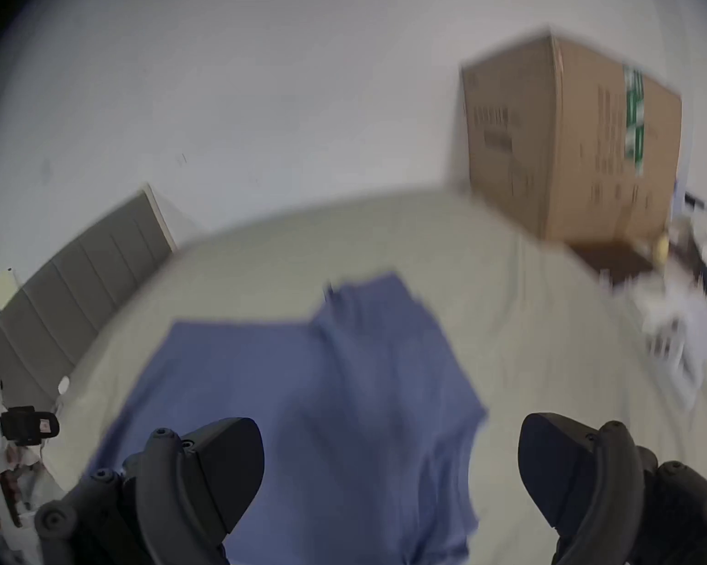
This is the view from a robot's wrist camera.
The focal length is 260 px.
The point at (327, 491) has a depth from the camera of 19.3 centimeters.
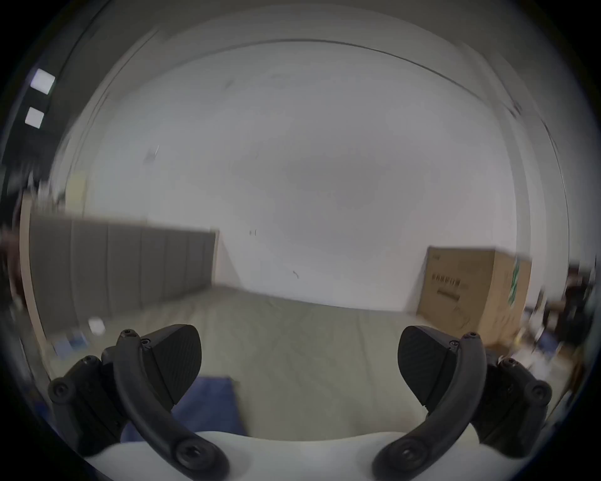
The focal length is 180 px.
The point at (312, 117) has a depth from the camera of 116.7 centimeters.
